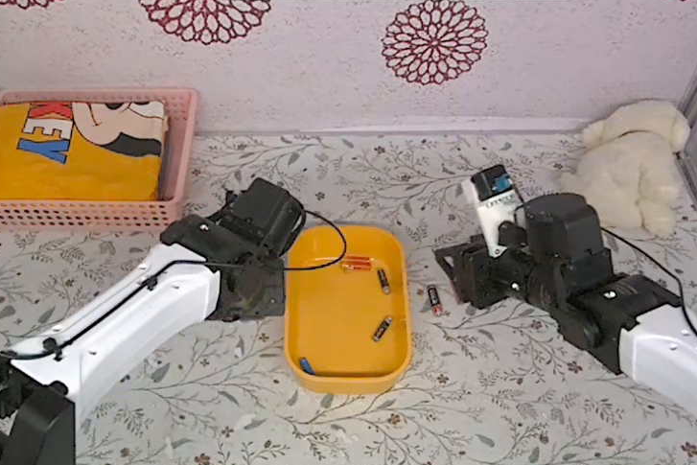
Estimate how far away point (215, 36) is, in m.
1.137
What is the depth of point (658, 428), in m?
0.915
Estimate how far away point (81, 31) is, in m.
1.118
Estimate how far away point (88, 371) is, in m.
0.488
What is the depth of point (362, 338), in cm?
99.3
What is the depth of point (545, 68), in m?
1.188
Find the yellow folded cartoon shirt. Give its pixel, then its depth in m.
(113, 150), 1.126 m
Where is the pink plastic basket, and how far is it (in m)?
(38, 158), 1.089 m
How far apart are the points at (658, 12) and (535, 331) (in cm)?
54.1
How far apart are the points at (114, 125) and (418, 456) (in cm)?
69.2
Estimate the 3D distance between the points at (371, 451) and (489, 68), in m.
0.657
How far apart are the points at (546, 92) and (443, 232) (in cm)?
33.5
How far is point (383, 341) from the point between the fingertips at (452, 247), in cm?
19.8
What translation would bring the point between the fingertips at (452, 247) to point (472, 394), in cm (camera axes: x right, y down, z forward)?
4.2, 19.9, 7.8
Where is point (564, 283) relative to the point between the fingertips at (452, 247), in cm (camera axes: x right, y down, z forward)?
6.1, 1.9, -21.5
